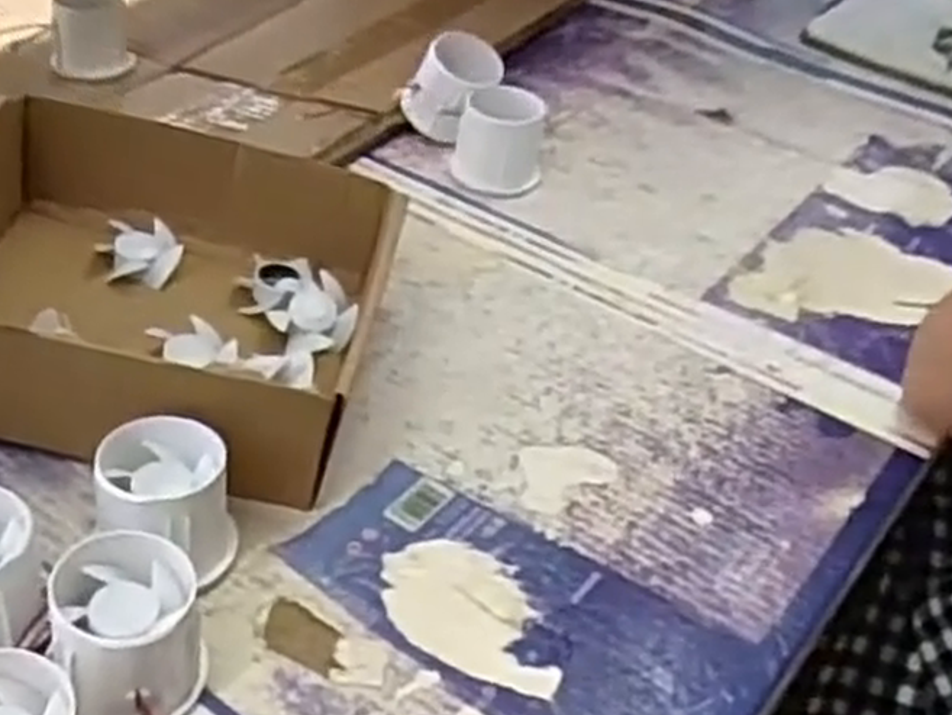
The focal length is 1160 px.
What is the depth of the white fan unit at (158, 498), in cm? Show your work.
Edges: (200, 421), (200, 589)
Real size ≈ 6.8 cm
Size in the image = 589 − 421 = 168 px
Depth = focal length × real size / size in the image = 1160 × 6.8 / 168 = 47.0 cm
